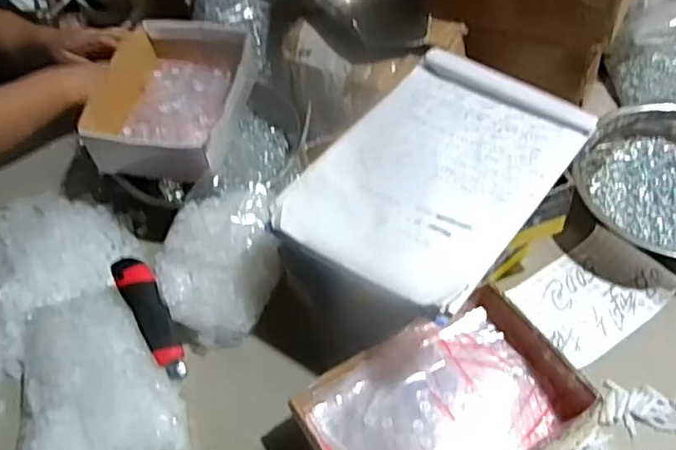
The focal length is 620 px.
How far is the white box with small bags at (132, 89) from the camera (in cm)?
80.7
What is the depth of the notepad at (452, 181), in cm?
63.2
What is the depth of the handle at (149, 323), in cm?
67.6
